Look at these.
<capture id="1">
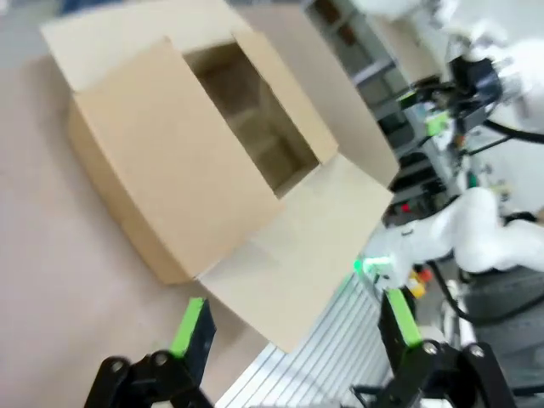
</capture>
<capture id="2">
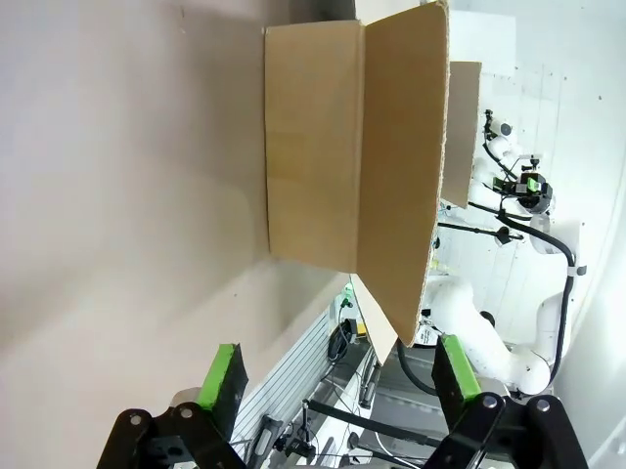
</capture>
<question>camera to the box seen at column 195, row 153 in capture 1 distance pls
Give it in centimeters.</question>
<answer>31.2</answer>
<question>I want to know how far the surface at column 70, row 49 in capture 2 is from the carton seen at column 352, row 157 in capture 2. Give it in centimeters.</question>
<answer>24.4</answer>
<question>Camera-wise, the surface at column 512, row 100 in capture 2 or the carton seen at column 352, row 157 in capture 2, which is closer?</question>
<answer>carton seen at column 352, row 157 in capture 2</answer>
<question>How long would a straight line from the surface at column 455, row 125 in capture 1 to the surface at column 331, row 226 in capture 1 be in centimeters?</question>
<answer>24.0</answer>
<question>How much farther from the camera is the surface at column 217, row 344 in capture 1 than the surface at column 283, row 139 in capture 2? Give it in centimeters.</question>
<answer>7.2</answer>
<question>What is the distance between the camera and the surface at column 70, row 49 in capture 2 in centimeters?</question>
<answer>15.2</answer>
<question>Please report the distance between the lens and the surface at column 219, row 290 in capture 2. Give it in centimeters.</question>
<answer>33.6</answer>
